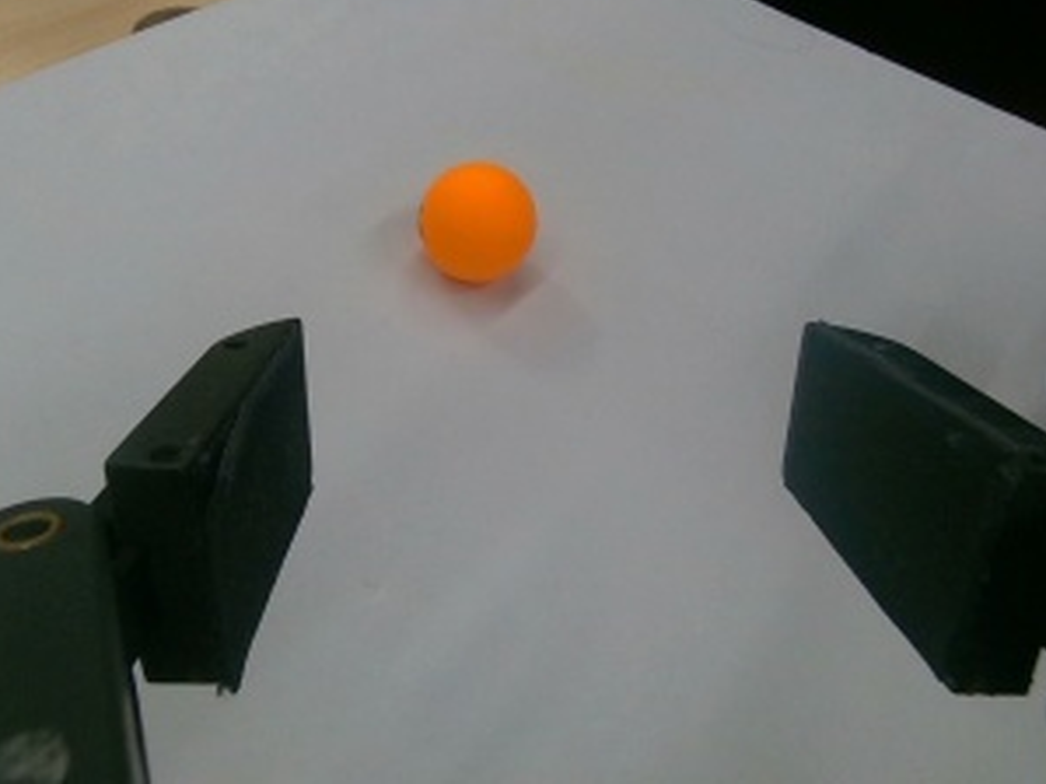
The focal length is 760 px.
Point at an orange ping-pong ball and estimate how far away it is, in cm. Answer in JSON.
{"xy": [481, 218], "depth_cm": 24.5}
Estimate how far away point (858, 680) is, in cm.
20.2
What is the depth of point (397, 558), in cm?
20.5
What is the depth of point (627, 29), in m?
0.393
